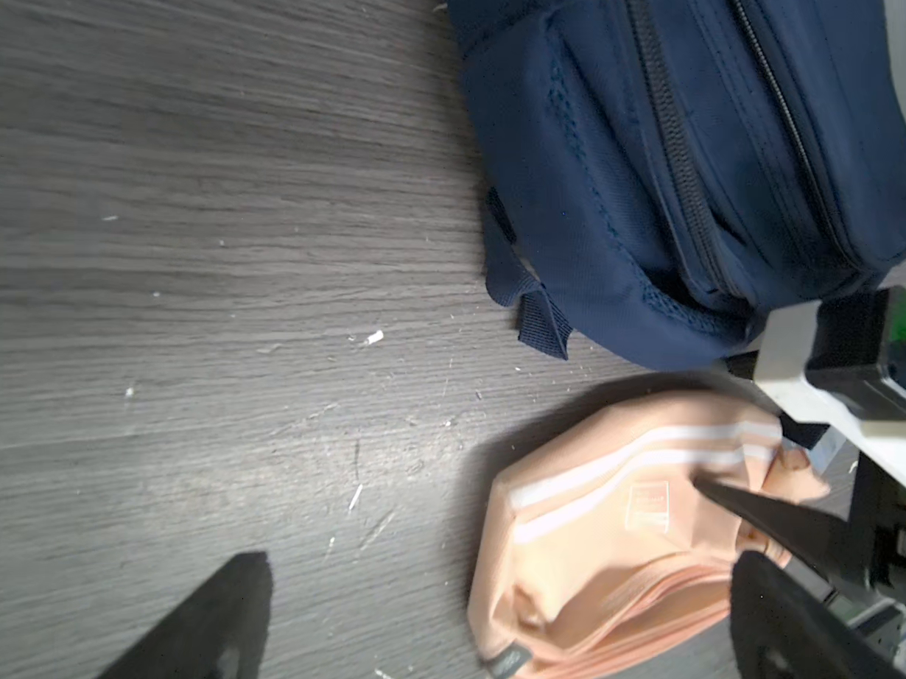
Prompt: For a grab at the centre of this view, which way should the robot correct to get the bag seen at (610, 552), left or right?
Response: right

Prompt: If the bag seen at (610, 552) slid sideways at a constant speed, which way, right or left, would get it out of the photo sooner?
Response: right

